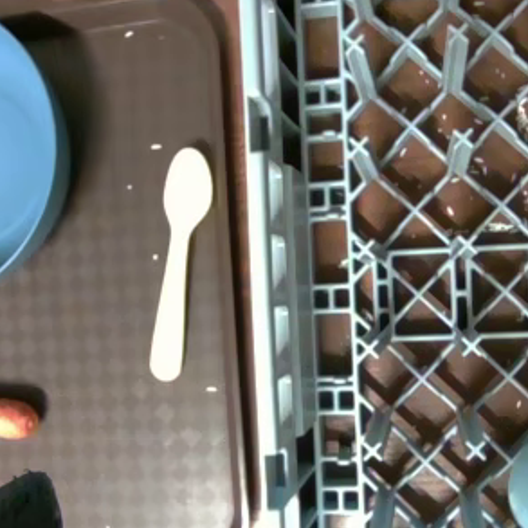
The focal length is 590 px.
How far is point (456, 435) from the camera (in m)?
0.387
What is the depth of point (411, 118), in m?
0.383
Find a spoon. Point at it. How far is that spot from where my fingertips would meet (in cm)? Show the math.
Where the fingertips would meet: at (333, 519), depth ≈ 9.5 cm
Spoon: at (190, 175), depth ≈ 40.1 cm
Ahead = object depth − fingertip depth = 40.1 − 9.5 = 30.6 cm
Right of the fingertips ≈ -9.9 cm
Down from the fingertips ≈ -12.3 cm
Total distance = √(ahead² + right² + down²) = √(30.6² + (-9.9)² + (-12.3)²) = 34.4 cm
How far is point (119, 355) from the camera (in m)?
0.422
